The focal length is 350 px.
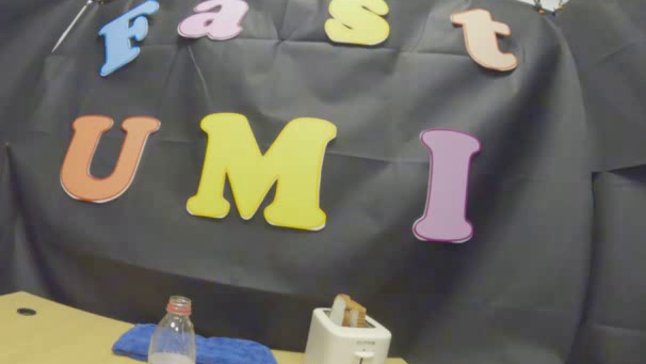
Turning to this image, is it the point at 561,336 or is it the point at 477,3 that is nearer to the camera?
the point at 561,336

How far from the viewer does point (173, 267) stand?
0.78 metres

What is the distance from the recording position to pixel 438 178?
2.515 ft

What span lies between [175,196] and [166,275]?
0.24 m

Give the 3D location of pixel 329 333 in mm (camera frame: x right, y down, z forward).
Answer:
(18, 300, 547)

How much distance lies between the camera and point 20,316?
52.0cm

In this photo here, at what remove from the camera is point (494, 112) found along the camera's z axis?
79.1 cm

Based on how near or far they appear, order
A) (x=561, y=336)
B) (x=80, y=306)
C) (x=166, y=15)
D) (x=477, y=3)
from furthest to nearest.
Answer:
(x=166, y=15), (x=477, y=3), (x=80, y=306), (x=561, y=336)

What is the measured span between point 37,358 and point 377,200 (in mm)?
829

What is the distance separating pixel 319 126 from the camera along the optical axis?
852 mm

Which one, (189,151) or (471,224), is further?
(189,151)

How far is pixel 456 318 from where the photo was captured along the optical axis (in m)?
0.71

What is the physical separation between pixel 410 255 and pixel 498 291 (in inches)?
9.66

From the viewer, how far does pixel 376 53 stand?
91.4cm

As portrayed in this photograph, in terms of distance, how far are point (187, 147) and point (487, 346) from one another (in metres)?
0.97

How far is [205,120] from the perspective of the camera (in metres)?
0.89

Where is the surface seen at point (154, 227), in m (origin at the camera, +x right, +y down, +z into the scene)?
(-0.442, 0.128, 0.810)
